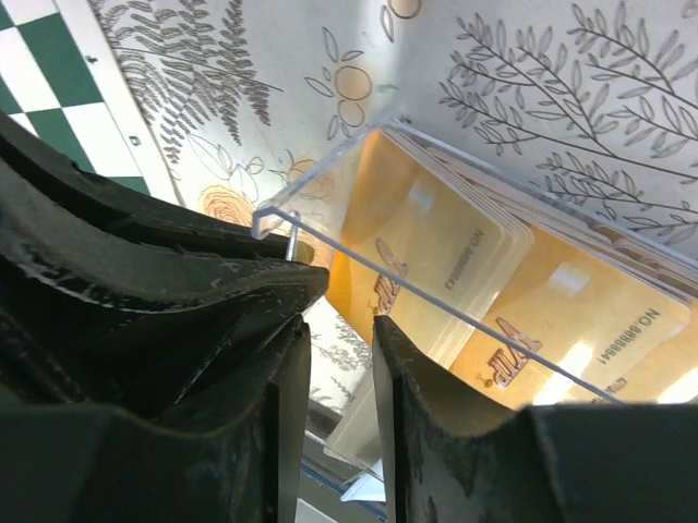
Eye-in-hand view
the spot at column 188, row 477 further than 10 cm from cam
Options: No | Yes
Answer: No
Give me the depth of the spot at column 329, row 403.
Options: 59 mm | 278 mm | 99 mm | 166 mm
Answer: 278 mm
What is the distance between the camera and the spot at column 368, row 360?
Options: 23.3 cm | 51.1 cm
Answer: 23.3 cm
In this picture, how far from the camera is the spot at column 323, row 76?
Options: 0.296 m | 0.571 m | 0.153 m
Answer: 0.153 m
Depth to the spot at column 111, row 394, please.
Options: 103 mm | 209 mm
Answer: 103 mm
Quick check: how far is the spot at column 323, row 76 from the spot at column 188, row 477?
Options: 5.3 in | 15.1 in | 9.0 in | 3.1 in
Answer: 5.3 in
